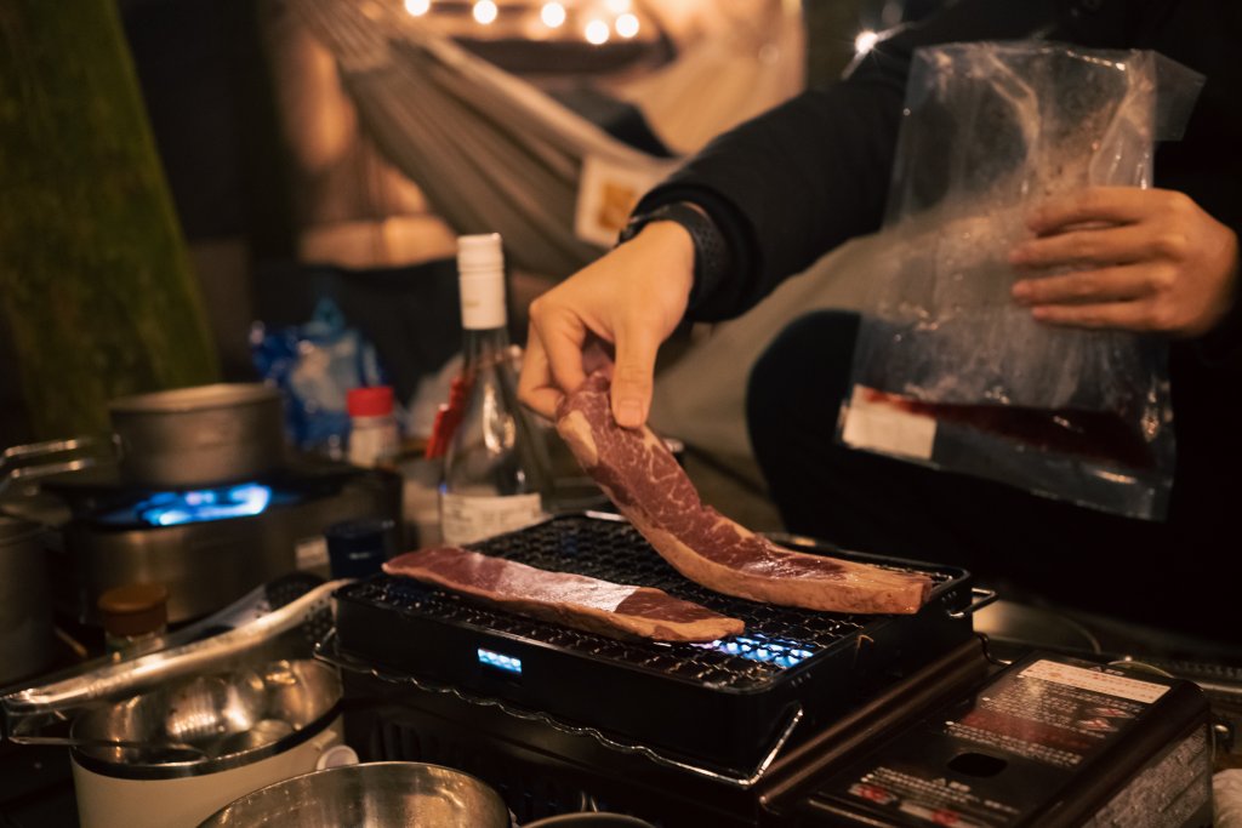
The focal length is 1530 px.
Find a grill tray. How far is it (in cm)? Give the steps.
Location: (650, 677)
Endpoints: (337, 627), (968, 637)
Size in the image = √((968 - 337)² + (637 - 627)²) = 631 px
Real size ≈ 29.3 cm
Depth = focal length × real size / size in the image = 1530 × 29.3 / 631 = 71.0 cm
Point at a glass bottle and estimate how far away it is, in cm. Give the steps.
Location: (489, 415)
Endpoints: (482, 237), (495, 534)
Size in the image = √((495 - 482)² + (534 - 237)²) = 297 px
Real size ≈ 20.1 cm
Depth = focal length × real size / size in the image = 1530 × 20.1 / 297 = 103.5 cm
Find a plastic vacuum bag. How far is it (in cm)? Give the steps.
Location: (964, 275)
Endpoints: (1009, 480), (1024, 41)
Size in the image = √((1024 - 1009)² + (480 - 41)²) = 439 px
Real size ≈ 30.0 cm
Depth = focal length × real size / size in the image = 1530 × 30.0 / 439 = 104.6 cm
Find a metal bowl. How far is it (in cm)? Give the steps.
Location: (208, 721)
Endpoints: (73, 752), (340, 691)
Size in the image = √((340 - 73)² + (752 - 691)²) = 274 px
Real size ≈ 14.5 cm
Depth = focal length × real size / size in the image = 1530 × 14.5 / 274 = 81.0 cm
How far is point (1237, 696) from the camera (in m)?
0.777
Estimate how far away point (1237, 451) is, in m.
1.067
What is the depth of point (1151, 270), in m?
0.920
